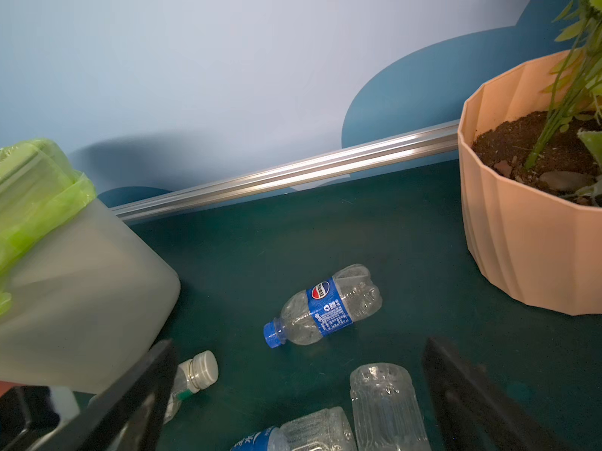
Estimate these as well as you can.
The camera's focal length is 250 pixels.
If the gripper were lined up over the blue-labelled bottle at pixel (x=344, y=299) but meant to reach the peach flowerpot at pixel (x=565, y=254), which way should it shift in the image, left or right?
right
If the wrist camera were remounted upside down, on which side of the gripper would the peach flowerpot show up in its photos, left or right?
left
If the peach flowerpot and the blue-labelled bottle at pixel (x=344, y=299) swapped places, would the peach flowerpot end up closer to the camera than it is now?
no
